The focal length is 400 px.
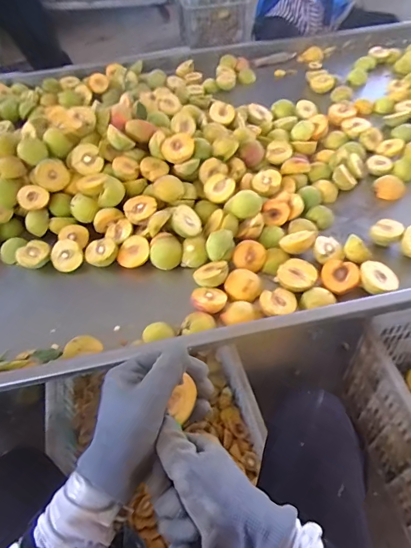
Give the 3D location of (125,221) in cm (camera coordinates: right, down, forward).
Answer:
(-16.3, -10.7, 80.6)

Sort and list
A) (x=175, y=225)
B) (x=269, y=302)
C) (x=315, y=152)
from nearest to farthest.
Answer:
1. (x=269, y=302)
2. (x=175, y=225)
3. (x=315, y=152)

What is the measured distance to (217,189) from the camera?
0.825m

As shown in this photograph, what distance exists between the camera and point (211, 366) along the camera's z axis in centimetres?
86.2

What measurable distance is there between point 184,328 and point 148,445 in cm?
31.5

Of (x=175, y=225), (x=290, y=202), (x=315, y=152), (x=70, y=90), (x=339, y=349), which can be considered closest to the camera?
(x=175, y=225)

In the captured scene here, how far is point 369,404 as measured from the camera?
85.1 centimetres

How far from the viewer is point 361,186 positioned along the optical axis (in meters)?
0.873

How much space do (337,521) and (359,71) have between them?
3.970ft

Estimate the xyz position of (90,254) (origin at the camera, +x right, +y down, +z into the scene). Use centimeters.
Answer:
(-21.5, -3.6, 74.5)

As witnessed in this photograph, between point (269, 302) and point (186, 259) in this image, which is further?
point (186, 259)

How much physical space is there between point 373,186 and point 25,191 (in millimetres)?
725

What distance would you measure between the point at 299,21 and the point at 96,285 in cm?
135.5

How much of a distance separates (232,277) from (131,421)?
1.296 ft

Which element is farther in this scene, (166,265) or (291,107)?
(291,107)

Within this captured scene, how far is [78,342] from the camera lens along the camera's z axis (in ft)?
2.058

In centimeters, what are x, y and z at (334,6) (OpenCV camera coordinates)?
(48.0, -99.9, 148.3)

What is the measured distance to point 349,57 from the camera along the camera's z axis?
1403mm

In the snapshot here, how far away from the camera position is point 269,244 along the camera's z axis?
77.5 centimetres

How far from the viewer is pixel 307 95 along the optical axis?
1205mm

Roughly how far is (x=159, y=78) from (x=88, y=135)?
0.425 meters

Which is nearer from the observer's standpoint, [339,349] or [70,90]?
[339,349]

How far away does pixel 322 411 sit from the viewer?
0.522 meters
